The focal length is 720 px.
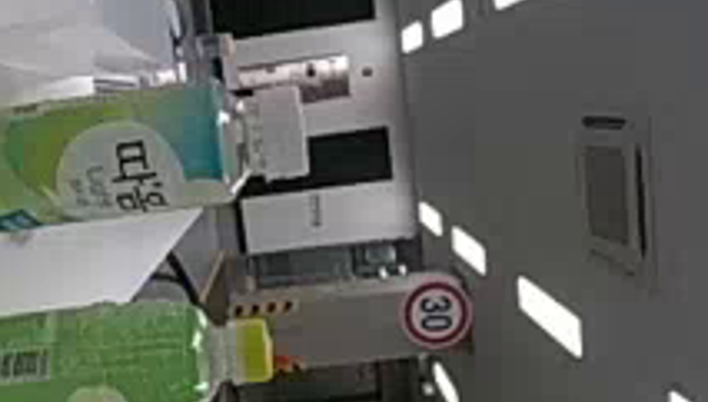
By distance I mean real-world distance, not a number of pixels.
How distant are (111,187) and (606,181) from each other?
4309 millimetres

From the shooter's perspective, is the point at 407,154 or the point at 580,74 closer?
the point at 580,74

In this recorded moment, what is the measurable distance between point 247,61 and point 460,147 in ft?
14.043

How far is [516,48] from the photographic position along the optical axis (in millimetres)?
5811

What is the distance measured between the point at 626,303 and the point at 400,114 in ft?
23.550

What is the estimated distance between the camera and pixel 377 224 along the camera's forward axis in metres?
11.426

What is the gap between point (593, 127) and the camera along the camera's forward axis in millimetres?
4439

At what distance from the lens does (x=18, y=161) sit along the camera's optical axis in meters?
0.316

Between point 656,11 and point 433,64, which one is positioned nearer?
point 656,11

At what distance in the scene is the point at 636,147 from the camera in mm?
3985

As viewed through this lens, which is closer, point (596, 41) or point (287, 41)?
point (596, 41)

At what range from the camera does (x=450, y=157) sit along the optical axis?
862.1cm

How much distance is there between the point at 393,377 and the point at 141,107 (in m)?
13.205

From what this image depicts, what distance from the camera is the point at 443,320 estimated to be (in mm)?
4983

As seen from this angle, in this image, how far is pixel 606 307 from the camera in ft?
15.368

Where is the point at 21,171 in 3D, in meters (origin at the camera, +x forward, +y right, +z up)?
(0.316, -0.154, 0.014)

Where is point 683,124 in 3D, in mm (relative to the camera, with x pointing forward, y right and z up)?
(3539, 1455, 342)

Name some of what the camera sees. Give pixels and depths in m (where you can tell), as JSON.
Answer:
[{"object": "yellow-capped bottle", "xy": [84, 370]}, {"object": "white-capped bottle", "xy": [68, 164], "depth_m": 0.317}]
